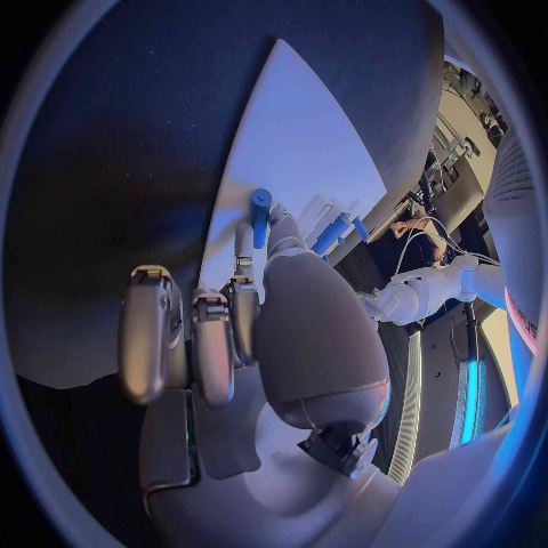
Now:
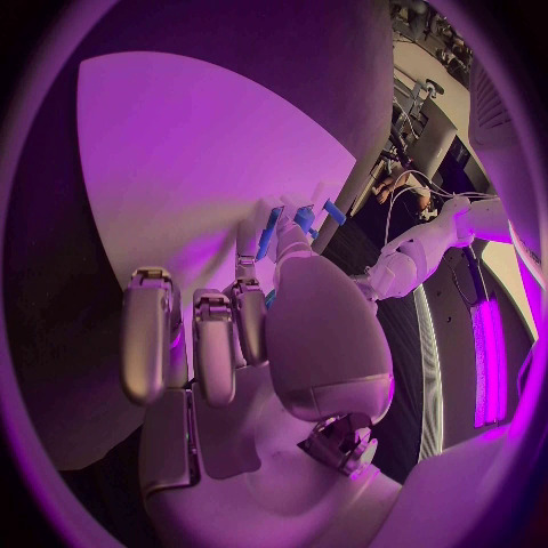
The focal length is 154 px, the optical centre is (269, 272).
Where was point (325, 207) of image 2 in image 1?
[354, 222]
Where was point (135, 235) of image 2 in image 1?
[246, 171]
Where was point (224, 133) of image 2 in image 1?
[321, 136]
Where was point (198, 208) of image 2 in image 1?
[287, 177]
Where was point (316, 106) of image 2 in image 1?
[373, 141]
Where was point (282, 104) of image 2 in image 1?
[355, 132]
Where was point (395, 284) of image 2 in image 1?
[398, 311]
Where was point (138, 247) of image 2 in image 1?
[243, 181]
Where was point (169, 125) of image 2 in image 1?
[299, 114]
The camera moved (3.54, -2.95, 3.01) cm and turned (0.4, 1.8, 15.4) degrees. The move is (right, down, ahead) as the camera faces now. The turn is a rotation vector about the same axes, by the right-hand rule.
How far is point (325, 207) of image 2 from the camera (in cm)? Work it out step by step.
In image 1: (354, 222)
Lens distortion: too large to triangulate
Depth ≈ 24.1 cm
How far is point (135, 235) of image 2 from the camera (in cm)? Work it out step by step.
In image 1: (246, 171)
Lens distortion: too large to triangulate
Depth ≈ 5.7 cm
